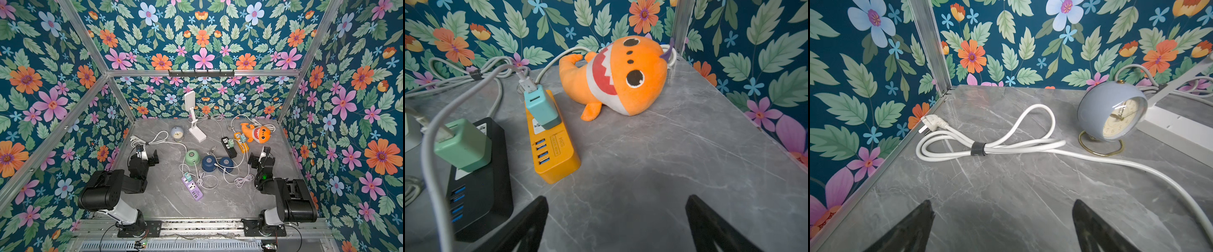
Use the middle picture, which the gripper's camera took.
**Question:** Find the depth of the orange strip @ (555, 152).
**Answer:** Relative to the camera, the orange strip @ (555, 152) sits at a depth of 17 cm.

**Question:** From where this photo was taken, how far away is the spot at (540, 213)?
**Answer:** The camera is separated from the spot at (540, 213) by 9 cm.

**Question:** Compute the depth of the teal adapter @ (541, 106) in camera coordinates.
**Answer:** Relative to the camera, the teal adapter @ (541, 106) sits at a depth of 17 cm.

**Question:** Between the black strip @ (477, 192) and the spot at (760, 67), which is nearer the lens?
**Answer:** Of the spot at (760, 67) and the black strip @ (477, 192), nearest the camera position is the black strip @ (477, 192).

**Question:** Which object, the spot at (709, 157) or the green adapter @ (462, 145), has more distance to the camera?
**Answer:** Between the spot at (709, 157) and the green adapter @ (462, 145), the one lying at greater depth is the spot at (709, 157).

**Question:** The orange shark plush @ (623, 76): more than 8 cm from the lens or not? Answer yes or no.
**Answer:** yes

